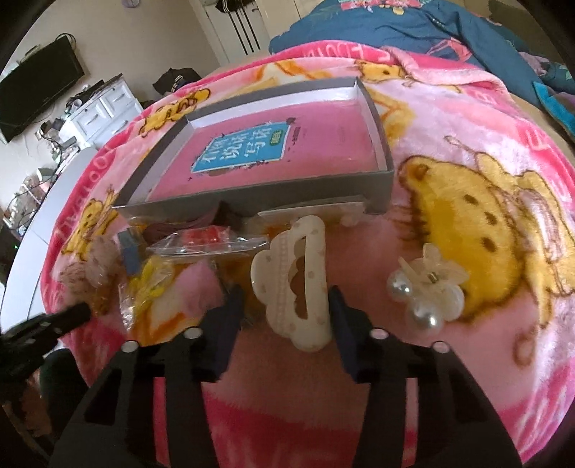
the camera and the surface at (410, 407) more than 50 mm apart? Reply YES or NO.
YES
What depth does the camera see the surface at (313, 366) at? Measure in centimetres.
It's 10.4 cm away.
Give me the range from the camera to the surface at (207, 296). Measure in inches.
Roughly 4.7 in from the viewpoint.
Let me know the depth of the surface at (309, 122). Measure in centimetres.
25.3 cm or so.
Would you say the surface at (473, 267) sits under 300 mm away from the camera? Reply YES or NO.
YES
